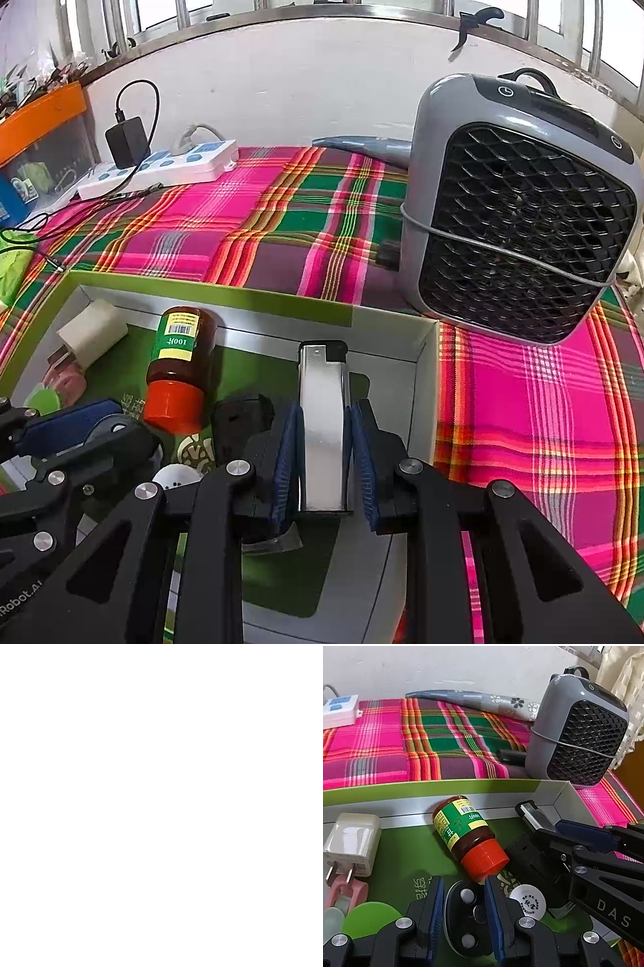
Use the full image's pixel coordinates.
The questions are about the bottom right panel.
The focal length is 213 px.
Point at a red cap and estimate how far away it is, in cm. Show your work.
Position in the image: (485, 859)
Endpoints: (467, 872), (502, 849)
Apparent span = √((502 - 467)² + (872 - 849)²) = 42 px
Physical span ≈ 2.6 cm
Distance = focal length · physical span / apparent span = 213 · 2.6 / 42 = 13.2 cm
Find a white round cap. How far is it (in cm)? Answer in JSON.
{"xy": [526, 899], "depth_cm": 12.2}
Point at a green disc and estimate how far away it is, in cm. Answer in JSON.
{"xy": [371, 918], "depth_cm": 8.8}
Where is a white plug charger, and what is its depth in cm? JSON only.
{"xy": [352, 844], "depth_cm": 11.5}
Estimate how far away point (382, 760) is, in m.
0.20
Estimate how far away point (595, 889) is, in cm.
8.1
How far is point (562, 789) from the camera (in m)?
0.19
